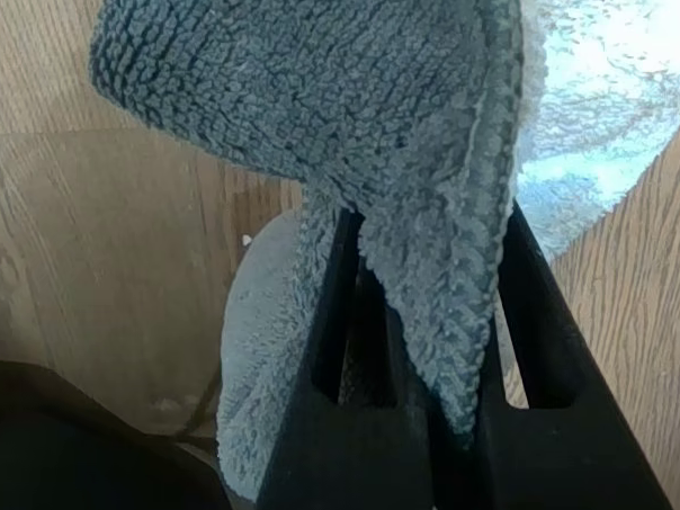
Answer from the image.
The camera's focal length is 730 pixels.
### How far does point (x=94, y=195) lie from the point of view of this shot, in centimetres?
48 centimetres

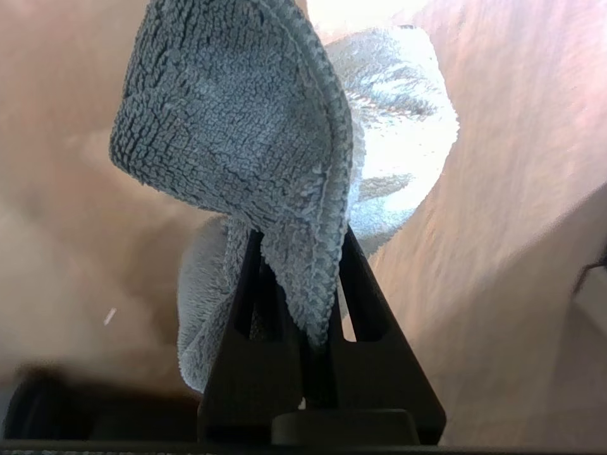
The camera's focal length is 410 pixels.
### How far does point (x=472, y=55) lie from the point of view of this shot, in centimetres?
36 centimetres

